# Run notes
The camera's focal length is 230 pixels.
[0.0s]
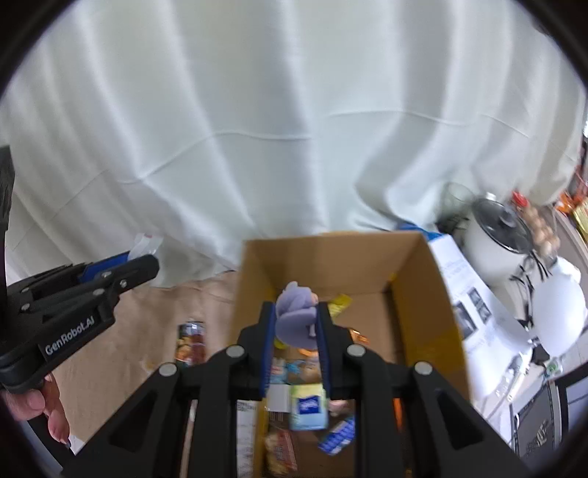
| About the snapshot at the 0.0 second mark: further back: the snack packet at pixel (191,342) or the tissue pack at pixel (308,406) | The snack packet |
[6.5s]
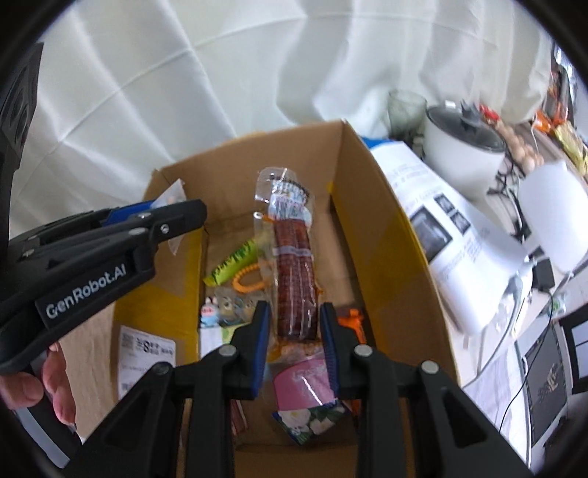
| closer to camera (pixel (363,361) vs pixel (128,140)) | Pixel (363,361) |
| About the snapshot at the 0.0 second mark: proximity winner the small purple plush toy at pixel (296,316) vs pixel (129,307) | The small purple plush toy at pixel (296,316) |
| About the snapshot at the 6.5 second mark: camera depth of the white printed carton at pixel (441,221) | 23.3 centimetres |
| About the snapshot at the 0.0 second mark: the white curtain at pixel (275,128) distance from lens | 22.9 centimetres |
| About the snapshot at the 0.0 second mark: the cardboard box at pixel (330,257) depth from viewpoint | 30.4 centimetres |
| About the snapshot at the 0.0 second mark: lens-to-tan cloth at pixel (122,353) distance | 33.8 centimetres |
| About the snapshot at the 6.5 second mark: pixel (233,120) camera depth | 27.6 centimetres |
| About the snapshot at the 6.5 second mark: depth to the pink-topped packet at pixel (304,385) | 10.4 centimetres |
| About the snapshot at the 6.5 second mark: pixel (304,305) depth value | 12.0 centimetres |
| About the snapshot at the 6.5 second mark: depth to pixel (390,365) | 6.6 centimetres |
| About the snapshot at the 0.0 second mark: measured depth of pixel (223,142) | 24.6 centimetres |
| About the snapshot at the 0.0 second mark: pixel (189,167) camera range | 25.3 centimetres |
